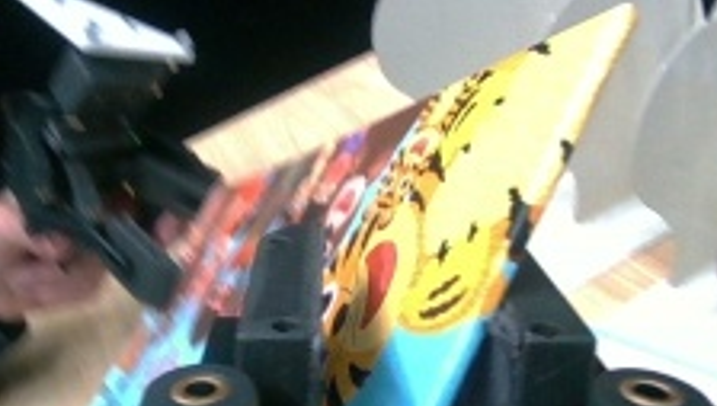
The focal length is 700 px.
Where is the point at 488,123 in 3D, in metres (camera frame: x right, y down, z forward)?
(0.018, -0.011, 0.101)

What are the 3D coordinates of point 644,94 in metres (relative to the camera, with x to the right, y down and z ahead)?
(0.144, -0.054, 0.366)

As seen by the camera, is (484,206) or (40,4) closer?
(484,206)

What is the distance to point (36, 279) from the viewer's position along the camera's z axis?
1.190 feet

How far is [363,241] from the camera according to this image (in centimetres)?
13.2

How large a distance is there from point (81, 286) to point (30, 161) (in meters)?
0.081

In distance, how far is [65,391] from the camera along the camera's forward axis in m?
0.412

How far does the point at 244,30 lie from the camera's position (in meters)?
1.058

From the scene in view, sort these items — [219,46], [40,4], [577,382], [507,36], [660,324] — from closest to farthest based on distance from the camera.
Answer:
[577,382]
[40,4]
[660,324]
[507,36]
[219,46]

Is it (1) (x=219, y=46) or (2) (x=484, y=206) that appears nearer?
(2) (x=484, y=206)

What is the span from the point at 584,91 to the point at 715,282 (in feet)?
1.070

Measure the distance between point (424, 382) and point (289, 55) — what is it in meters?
1.068

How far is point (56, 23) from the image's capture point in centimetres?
30.3

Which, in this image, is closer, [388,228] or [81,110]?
[388,228]

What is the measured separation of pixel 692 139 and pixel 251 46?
0.856 metres

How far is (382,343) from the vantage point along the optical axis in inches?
3.71

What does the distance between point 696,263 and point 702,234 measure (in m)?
0.016

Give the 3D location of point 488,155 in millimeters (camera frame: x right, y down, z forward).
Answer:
(17, -6, 96)

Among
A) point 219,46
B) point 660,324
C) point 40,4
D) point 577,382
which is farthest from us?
point 219,46

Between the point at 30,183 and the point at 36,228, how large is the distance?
2.2 centimetres

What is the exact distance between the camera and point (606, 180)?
39.3 cm

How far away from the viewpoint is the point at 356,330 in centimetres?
10.7

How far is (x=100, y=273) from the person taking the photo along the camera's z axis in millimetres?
371
